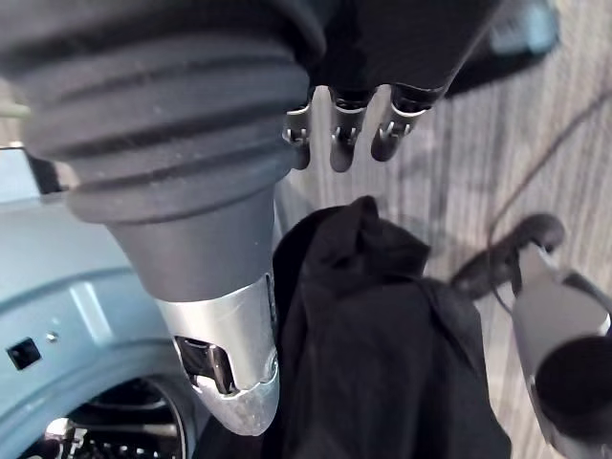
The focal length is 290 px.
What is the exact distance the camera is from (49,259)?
19.3 cm

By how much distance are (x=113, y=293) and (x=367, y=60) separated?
9.79 inches

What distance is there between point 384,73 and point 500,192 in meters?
0.501

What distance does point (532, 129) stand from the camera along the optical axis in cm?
42.5

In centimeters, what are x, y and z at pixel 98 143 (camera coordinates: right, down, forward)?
(-2.7, -1.3, 4.0)

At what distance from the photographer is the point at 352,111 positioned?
0.389 feet

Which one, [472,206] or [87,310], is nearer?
[87,310]

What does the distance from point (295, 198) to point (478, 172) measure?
31.0 centimetres

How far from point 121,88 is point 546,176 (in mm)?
572

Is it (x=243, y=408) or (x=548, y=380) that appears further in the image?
(x=548, y=380)

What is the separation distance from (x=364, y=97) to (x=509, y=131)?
44.7 cm

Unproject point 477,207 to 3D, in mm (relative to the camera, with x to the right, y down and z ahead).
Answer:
(294, -55, 478)

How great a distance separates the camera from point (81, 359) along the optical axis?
208mm

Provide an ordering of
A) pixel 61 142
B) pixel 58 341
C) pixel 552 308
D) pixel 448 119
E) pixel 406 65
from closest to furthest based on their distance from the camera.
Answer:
pixel 61 142
pixel 406 65
pixel 58 341
pixel 552 308
pixel 448 119

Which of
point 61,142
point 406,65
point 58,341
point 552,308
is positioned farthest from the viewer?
point 552,308

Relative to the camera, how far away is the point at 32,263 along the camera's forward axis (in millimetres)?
184

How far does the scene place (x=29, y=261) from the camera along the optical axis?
182 millimetres

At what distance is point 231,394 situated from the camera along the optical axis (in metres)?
0.068

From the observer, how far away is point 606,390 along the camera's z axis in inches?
8.43

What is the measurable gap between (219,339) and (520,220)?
0.554 metres

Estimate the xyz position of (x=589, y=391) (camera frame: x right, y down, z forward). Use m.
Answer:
(0.231, 0.120, 0.224)

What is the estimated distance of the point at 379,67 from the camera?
0.206ft

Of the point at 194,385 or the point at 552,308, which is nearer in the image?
the point at 194,385
